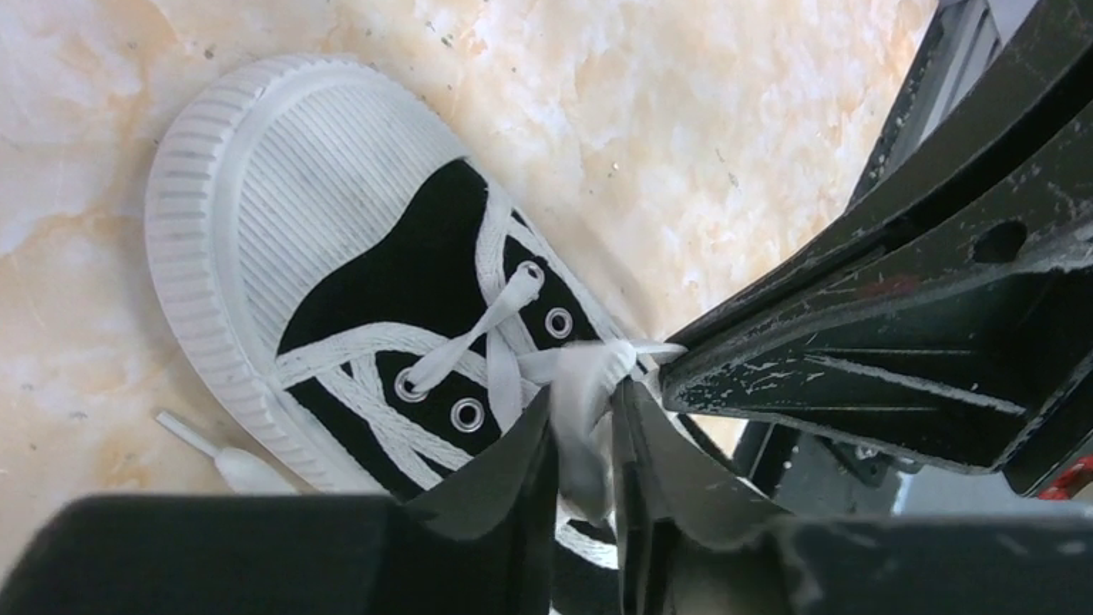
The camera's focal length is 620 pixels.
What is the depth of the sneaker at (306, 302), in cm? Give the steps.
Physical span ≈ 8.7 cm
Edges: (208, 385), (473, 165)
Span in the image = √((473 - 208)² + (385 - 165)²) = 344 px
Distance = focal length · physical span / span in the image = 620 · 8.7 / 344 = 15.7 cm
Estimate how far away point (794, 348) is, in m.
0.140
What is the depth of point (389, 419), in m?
0.151
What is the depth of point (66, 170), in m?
0.147
